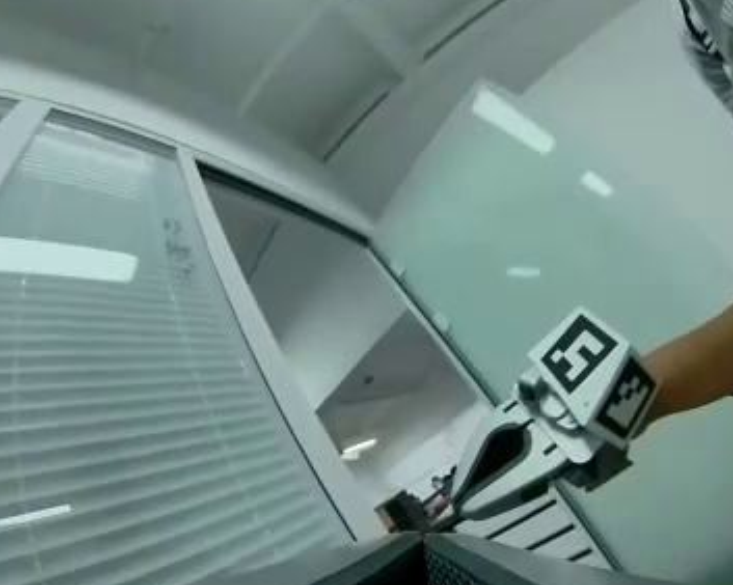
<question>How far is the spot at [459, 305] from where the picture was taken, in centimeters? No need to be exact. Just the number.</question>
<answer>130</answer>
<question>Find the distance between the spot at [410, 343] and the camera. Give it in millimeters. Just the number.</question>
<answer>1985</answer>
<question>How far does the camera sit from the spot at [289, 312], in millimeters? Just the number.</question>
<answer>2377</answer>
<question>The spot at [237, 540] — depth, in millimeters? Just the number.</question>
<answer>251</answer>
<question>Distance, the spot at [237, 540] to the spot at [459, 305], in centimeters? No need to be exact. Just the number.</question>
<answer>119</answer>
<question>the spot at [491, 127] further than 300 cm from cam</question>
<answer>no</answer>
